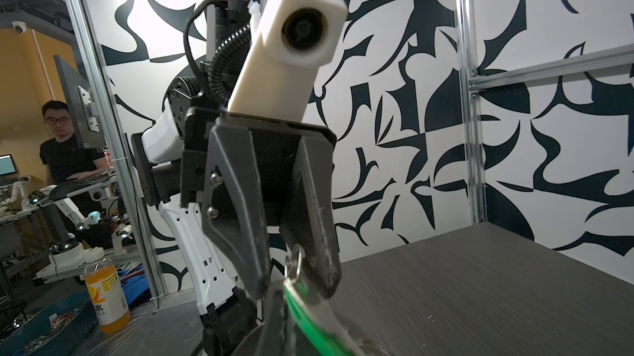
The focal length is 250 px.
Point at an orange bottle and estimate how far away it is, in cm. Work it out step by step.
Pixel: (101, 278)
Edge pixels: (96, 261), (118, 329)
Apparent size = sqrt((118 - 96)^2 + (329 - 261)^2) = 71 px
Physical size: about 17.3 cm
Distance from the camera = focal length * physical size / apparent size = 250 * 17.3 / 71 = 60.9 cm
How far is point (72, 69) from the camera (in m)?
0.643
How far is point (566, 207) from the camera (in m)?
0.588
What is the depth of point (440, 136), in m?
0.796
